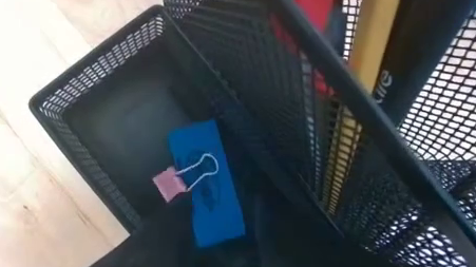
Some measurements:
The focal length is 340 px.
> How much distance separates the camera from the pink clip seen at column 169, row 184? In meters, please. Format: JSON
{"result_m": 0.135}
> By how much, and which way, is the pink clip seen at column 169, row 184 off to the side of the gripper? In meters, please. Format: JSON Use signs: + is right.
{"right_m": -0.019}
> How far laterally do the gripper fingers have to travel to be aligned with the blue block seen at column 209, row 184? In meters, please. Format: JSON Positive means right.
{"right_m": -0.004}
